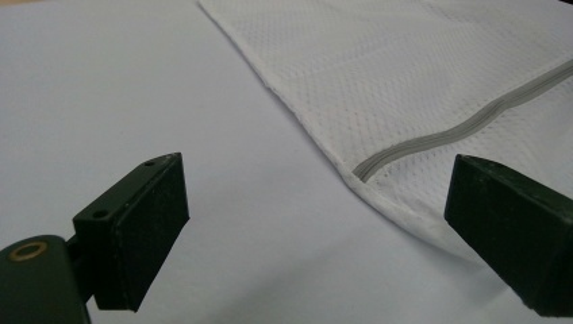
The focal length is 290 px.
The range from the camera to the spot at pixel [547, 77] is 11in.
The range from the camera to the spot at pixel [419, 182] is 7in.
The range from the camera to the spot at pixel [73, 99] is 9in.
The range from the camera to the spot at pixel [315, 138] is 8in.
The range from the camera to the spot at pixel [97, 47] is 11in.
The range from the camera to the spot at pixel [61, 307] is 2in.
